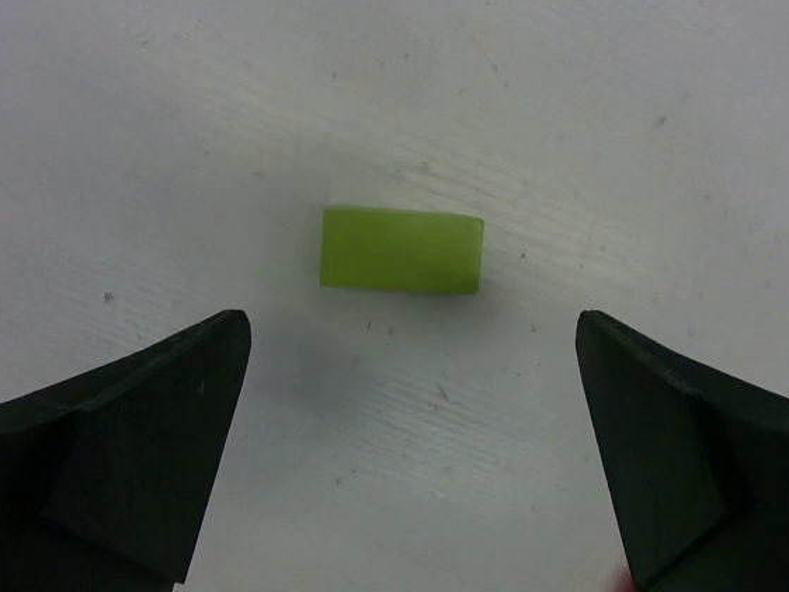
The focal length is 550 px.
Input: How far in front of the tool tip does the green block sit along the gripper's pointing direction, ignoring sideways offset? Round it.
Output: 4 centimeters
Input: hand lined up w/ the green block to within 1.8 centimeters? Reply YES or NO.
Output: YES
